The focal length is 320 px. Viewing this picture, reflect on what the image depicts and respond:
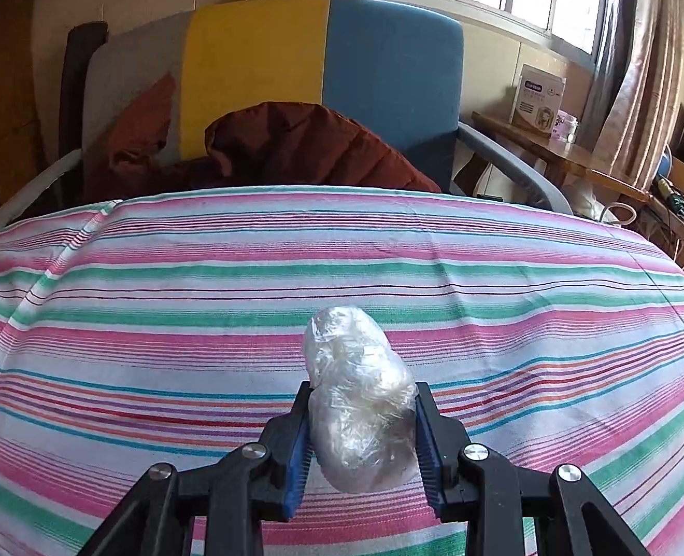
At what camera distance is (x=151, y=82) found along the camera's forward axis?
2.068 ft

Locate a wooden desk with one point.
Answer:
(547, 142)

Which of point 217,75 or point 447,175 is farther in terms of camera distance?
point 447,175

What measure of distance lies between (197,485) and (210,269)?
170 millimetres

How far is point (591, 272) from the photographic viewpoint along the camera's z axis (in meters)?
0.254

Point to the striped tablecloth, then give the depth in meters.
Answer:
(210, 308), 0.185 meters

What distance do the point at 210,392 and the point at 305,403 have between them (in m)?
0.072

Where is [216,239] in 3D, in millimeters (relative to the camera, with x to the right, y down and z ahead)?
(-101, -32, 241)

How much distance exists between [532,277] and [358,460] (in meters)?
0.228

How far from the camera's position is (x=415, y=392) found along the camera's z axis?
9.7 cm

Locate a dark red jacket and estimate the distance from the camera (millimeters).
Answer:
(309, 152), 443 millimeters

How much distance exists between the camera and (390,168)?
17.25 inches

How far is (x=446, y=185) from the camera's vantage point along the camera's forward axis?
85.5 centimetres

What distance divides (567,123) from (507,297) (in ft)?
4.005

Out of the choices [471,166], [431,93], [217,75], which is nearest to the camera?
[217,75]

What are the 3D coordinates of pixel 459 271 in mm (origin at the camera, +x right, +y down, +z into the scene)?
(89, -6, 232)

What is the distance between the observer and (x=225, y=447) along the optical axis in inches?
4.69

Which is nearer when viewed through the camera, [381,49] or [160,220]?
[160,220]

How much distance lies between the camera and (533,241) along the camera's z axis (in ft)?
0.933

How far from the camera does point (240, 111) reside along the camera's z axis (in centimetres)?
42.2
